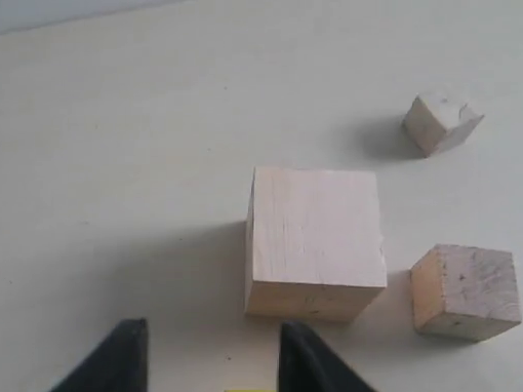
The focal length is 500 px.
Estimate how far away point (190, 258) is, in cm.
38.5
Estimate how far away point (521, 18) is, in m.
0.51
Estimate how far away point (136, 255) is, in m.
0.39
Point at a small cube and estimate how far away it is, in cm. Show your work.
Location: (465, 291)
Endpoints: (466, 246), (466, 339)
Size in pixels = 339 - 246 = 93 px
True size ~ 6.6 cm
Distance from the camera = focal length * true size / size in pixels = 500 * 6.6 / 93 = 35.5 cm
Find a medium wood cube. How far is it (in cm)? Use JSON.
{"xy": [316, 266], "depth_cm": 29.8}
